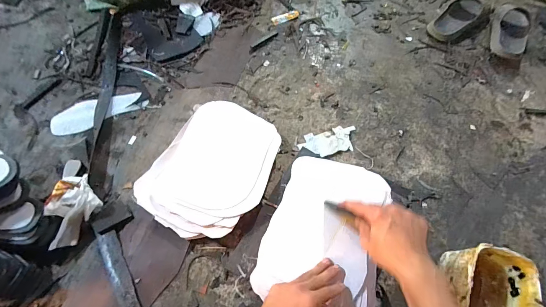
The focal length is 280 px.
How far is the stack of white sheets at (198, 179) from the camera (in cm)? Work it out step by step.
Endpoints: (259, 117), (166, 227)
Real size ≈ 32.6 cm
Size in pixels = √((259 − 166)² + (227 − 117)²) = 144 px
Distance from the camera = focal length × real size ÷ size in pixels = 280 × 32.6 ÷ 144 = 63.4 cm
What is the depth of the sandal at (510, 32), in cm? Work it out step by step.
Endpoints: (515, 4), (502, 66)
Real size ≈ 19.2 cm
Size in pixels = √((515 − 502)² + (66 − 4)²) = 63 px
Distance from the camera = focal length × real size ÷ size in pixels = 280 × 19.2 ÷ 63 = 85.3 cm
